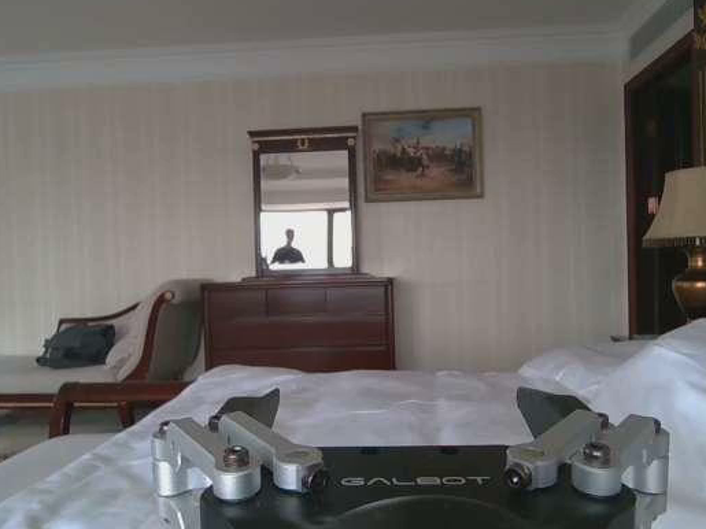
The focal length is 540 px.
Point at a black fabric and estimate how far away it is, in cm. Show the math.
Position in the image: (82, 344)
Edge pixels: (44, 346), (111, 346)
Size in the image = 111 - 44 = 67 px
True size ~ 40.3 cm
Distance = focal length * true size / size in the image = 540 * 40.3 / 67 = 324.8 cm
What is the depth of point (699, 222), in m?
2.18
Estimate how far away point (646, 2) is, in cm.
312.7
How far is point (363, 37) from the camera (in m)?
3.59
